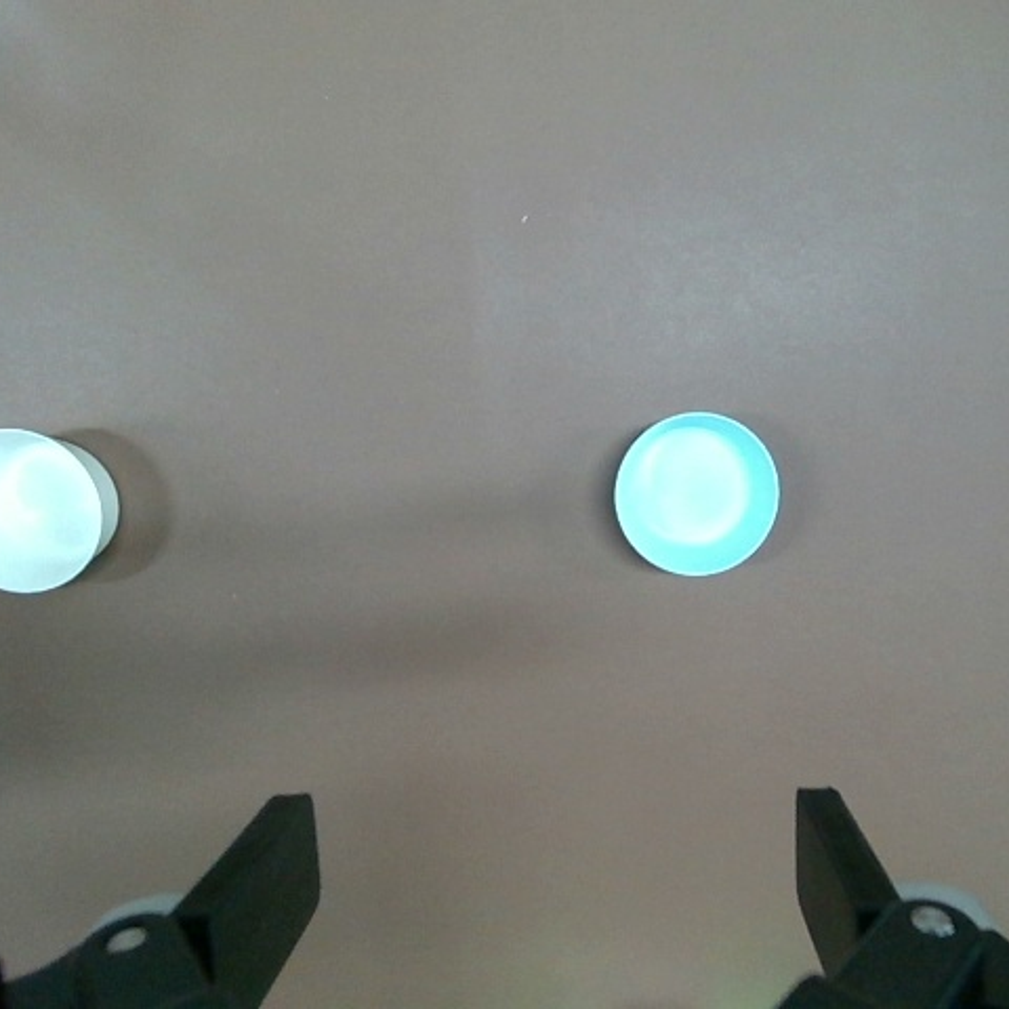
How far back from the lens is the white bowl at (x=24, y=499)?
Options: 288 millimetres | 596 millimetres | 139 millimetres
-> 596 millimetres
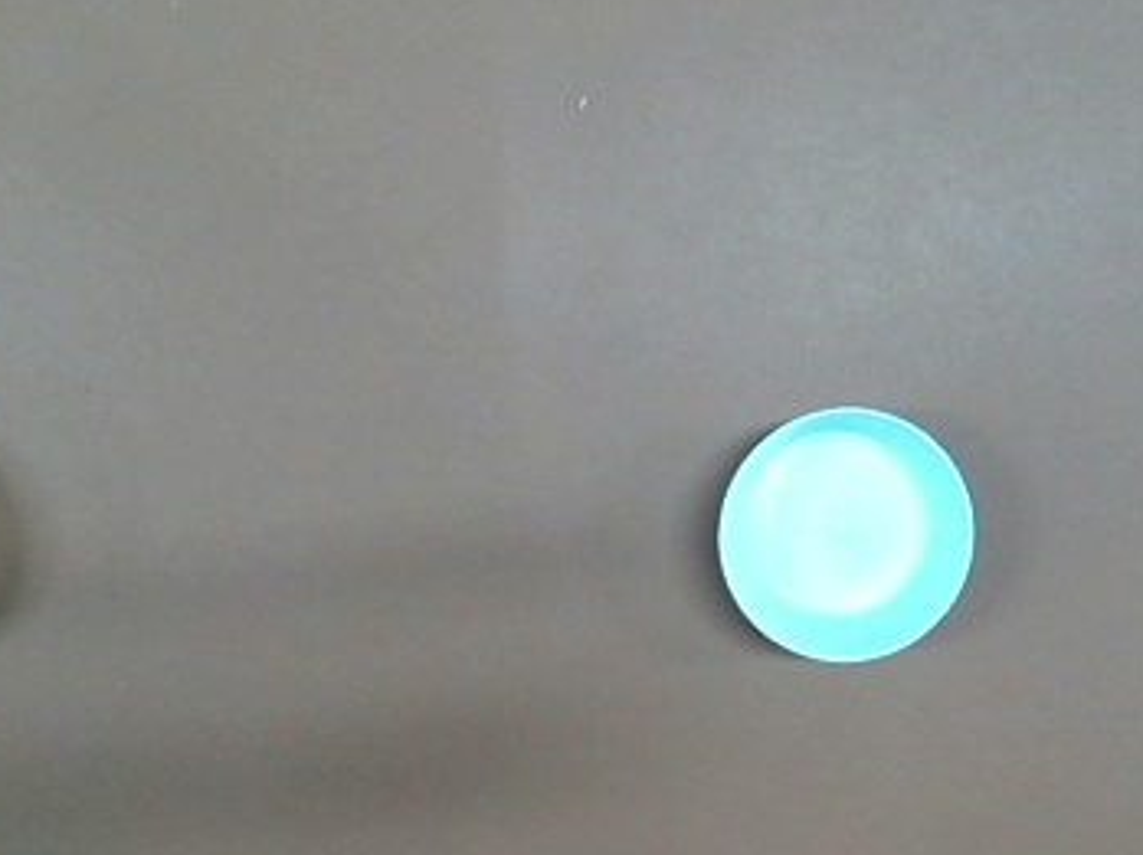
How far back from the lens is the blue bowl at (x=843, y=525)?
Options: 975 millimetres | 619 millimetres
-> 619 millimetres
